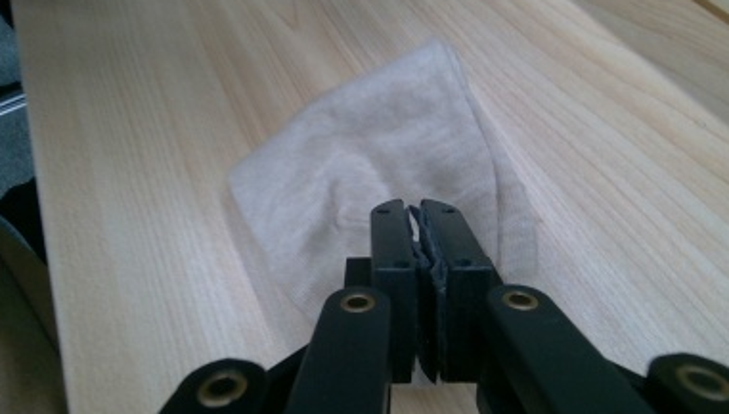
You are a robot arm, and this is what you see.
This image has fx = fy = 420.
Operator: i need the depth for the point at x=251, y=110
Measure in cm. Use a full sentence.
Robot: In this image, the depth of the point at x=251, y=110 is roughly 17.6 centimeters.
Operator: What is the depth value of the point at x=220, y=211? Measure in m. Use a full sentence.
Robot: The point at x=220, y=211 is at a depth of 0.155 meters.
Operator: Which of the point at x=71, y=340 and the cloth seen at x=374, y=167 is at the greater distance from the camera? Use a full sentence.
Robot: From the camera's viewpoint, the farther of the point at x=71, y=340 and the cloth seen at x=374, y=167 is the point at x=71, y=340.
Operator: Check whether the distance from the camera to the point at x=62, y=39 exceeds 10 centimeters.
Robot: yes
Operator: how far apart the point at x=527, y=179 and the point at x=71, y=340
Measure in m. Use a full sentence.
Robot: The estimated distance from the point at x=71, y=340 to the point at x=527, y=179 is 0.164 meters.
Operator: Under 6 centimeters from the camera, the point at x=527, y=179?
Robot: no
